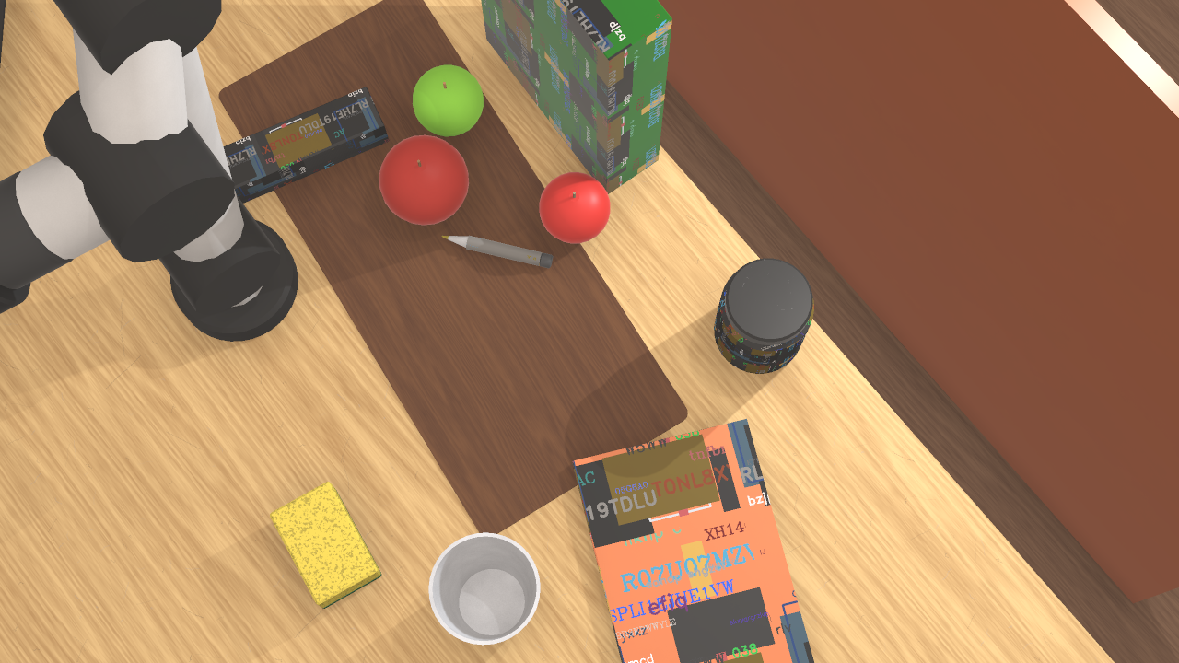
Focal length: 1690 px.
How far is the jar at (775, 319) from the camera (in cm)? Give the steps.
Actual span: about 7.6 cm
Opposite edges: (720, 301), (807, 330)
Span in the image = sqrt((807 - 720)^2 + (330 - 301)^2) = 92 px
Distance from the camera = focal length * actual span / span in the image = 1690 * 7.6 / 92 = 139.6 cm
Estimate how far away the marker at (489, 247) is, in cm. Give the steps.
Actual span: about 10.1 cm
Opposite edges: (442, 236), (551, 261)
Span in the image = sqrt((551 - 442)^2 + (261 - 236)^2) = 112 px
Distance from the camera = focal length * actual span / span in the image = 1690 * 10.1 / 112 = 152.4 cm
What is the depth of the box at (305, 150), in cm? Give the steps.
Actual span: about 5.2 cm
Opposite edges: (292, 118), (315, 172)
Span in the image = sqrt((315 - 292)^2 + (172 - 118)^2) = 59 px
Distance from the camera = focal length * actual span / span in the image = 1690 * 5.2 / 59 = 148.9 cm
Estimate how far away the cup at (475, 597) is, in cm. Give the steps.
Actual span: about 8.9 cm
Opposite edges: (445, 628), (523, 549)
Span in the image = sqrt((523 - 445)^2 + (628 - 549)^2) = 111 px
Distance from the camera = focal length * actual span / span in the image = 1690 * 8.9 / 111 = 135.5 cm
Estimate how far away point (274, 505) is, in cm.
146.7
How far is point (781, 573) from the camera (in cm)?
143.9
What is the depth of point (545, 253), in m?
1.515
